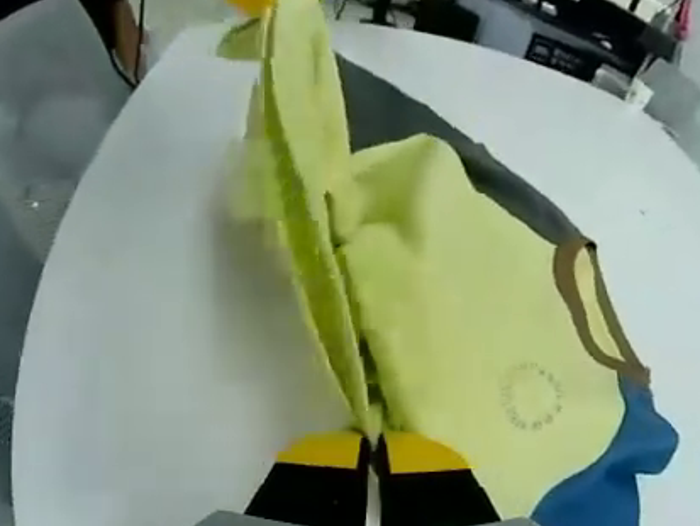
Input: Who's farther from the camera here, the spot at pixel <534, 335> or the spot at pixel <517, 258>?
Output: The spot at pixel <517, 258>
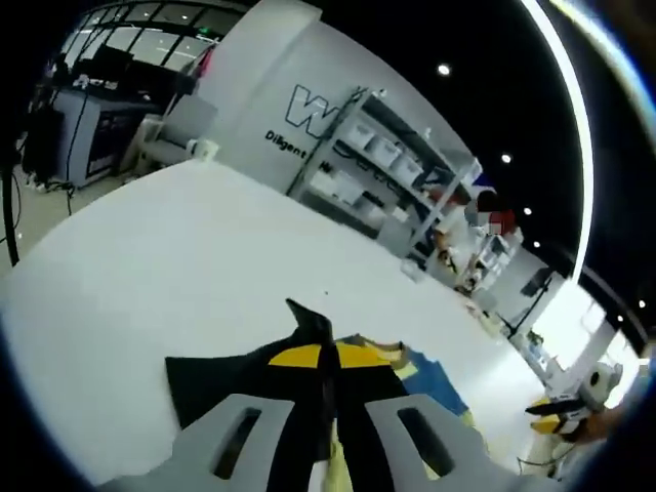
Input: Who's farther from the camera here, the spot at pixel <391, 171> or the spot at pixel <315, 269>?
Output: The spot at pixel <391, 171>
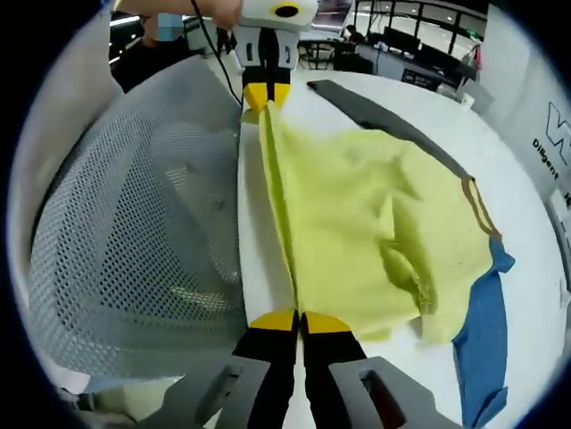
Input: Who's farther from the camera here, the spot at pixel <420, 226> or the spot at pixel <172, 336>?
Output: The spot at pixel <420, 226>
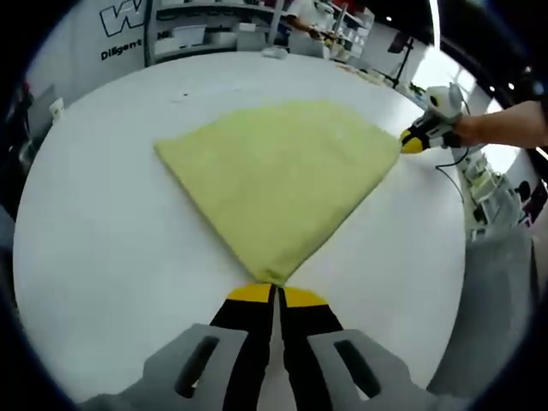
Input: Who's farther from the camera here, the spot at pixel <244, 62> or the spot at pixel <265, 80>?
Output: The spot at pixel <244, 62>
